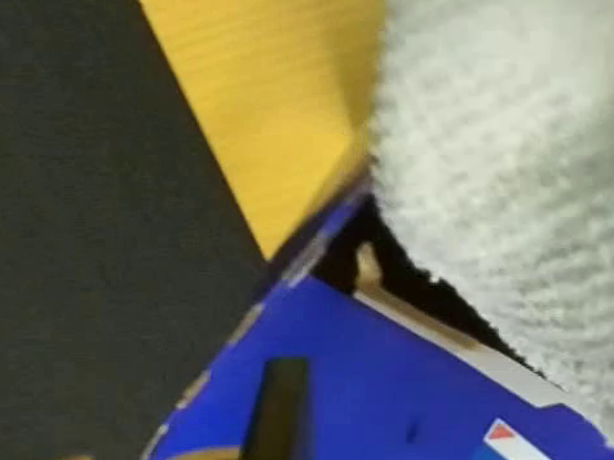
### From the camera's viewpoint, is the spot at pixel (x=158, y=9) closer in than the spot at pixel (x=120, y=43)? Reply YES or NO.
YES.

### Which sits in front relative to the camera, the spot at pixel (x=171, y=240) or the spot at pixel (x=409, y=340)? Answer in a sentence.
Of the spot at pixel (x=171, y=240) and the spot at pixel (x=409, y=340), the camera is closer to the spot at pixel (x=409, y=340).

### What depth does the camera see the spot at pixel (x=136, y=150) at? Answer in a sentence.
The spot at pixel (x=136, y=150) sits 1.50 m from the camera.

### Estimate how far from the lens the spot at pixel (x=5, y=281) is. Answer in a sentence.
By my estimate, the spot at pixel (x=5, y=281) is 1.69 m from the camera.

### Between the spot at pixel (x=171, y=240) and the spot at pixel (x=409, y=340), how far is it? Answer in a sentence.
The spot at pixel (x=171, y=240) lies at a distance from the spot at pixel (x=409, y=340) of about 1.31 m.

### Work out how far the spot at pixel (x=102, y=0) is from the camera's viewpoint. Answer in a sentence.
The camera sees the spot at pixel (x=102, y=0) at a depth of 1.40 m.

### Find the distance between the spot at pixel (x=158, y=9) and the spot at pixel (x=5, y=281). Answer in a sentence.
In the real scene, the spot at pixel (x=158, y=9) and the spot at pixel (x=5, y=281) are separated by 1.33 m, point to point.

